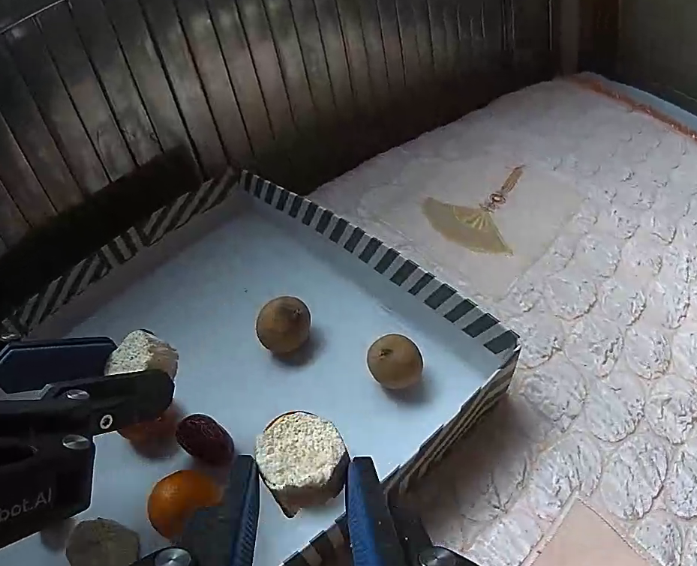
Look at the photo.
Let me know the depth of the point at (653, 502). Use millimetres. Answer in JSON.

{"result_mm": 152}

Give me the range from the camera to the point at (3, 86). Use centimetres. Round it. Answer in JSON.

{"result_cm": 20}

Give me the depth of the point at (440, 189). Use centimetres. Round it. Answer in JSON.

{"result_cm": 32}

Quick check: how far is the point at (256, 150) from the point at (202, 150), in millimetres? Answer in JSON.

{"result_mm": 47}

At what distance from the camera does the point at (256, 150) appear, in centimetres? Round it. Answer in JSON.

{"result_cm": 36}

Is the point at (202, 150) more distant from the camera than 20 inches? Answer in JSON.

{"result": false}

